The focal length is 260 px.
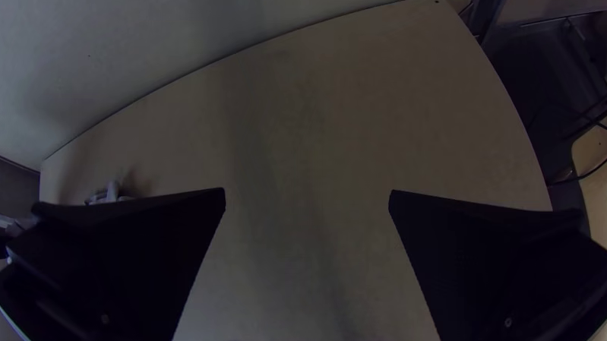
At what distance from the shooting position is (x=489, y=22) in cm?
42.6

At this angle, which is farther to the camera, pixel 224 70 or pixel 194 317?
pixel 224 70

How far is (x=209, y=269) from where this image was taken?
1.105 feet

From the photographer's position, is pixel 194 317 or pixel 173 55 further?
pixel 173 55

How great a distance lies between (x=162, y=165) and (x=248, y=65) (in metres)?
0.221

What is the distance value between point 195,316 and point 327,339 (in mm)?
194

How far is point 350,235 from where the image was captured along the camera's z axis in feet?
1.005

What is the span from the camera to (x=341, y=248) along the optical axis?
306mm

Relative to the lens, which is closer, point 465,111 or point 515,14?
point 465,111

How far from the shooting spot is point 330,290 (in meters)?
0.297

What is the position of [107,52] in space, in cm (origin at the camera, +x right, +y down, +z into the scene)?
(-35.0, -19.1, 32.8)

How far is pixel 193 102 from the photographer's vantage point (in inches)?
15.92

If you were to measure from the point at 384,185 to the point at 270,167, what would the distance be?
5.91 inches

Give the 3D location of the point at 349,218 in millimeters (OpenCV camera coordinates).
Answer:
(55, 59, 311)

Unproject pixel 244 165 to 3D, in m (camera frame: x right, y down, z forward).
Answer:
(-0.082, -0.005, 0.357)

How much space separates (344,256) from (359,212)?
57mm

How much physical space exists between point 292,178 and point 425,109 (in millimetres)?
198

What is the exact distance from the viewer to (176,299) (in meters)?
0.072

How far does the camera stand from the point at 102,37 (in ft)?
0.967

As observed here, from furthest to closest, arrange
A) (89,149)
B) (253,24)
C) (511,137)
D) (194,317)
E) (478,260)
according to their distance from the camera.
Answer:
(89,149)
(253,24)
(194,317)
(511,137)
(478,260)

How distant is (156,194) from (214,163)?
12.5 centimetres

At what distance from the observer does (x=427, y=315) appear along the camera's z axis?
10.31 inches

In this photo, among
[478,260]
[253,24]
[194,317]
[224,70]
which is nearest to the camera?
[478,260]
